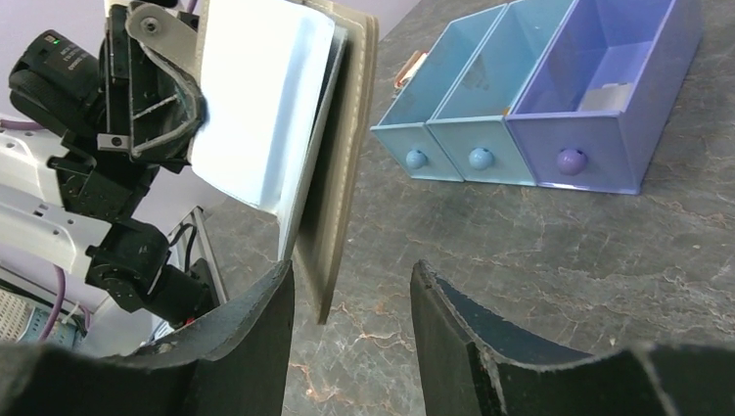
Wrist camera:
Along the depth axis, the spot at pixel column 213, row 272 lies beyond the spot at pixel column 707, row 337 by 372mm.
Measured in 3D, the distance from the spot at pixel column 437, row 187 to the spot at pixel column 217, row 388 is 377mm.
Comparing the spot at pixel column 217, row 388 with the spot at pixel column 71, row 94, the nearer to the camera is the spot at pixel column 217, row 388.
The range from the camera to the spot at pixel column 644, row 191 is 293mm.
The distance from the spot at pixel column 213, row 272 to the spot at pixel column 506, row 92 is 444mm.
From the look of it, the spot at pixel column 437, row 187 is 425mm from the camera.
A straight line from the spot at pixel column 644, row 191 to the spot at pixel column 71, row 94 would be 420mm long.
